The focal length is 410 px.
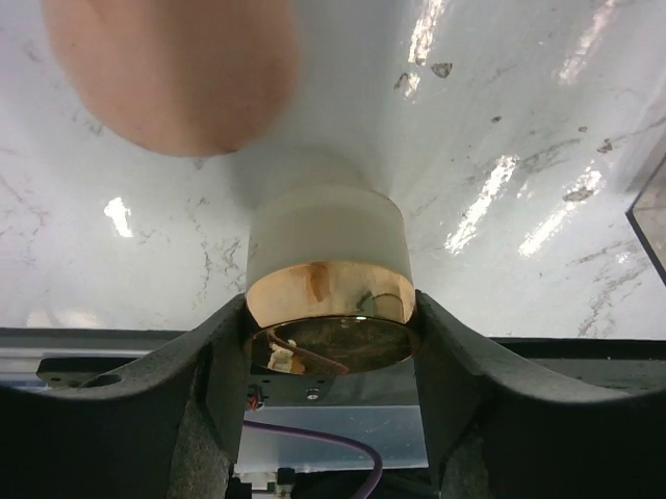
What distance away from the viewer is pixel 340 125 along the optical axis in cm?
12.9

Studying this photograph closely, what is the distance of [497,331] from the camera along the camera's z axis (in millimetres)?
271

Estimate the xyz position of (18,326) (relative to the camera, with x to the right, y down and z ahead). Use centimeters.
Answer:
(-18.5, 4.4, 23.3)

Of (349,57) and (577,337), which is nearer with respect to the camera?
(349,57)

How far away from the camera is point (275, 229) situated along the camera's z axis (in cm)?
12.4

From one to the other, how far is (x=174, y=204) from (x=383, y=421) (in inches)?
14.43

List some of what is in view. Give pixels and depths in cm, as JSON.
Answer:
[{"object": "gold-rimmed pot", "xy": [328, 243], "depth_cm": 11.5}]

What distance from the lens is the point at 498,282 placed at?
8.52 inches

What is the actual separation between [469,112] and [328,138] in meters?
0.045

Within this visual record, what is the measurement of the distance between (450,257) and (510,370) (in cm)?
11.8

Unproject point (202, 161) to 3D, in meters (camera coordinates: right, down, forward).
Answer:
(-0.046, -0.030, 0.138)

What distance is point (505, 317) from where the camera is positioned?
0.254 meters

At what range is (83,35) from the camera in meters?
0.090

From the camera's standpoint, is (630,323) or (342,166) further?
(630,323)

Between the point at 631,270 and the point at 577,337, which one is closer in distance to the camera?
the point at 631,270

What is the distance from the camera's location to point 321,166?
14.3 centimetres

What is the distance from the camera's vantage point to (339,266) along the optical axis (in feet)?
0.368

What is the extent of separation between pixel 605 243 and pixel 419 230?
0.303ft
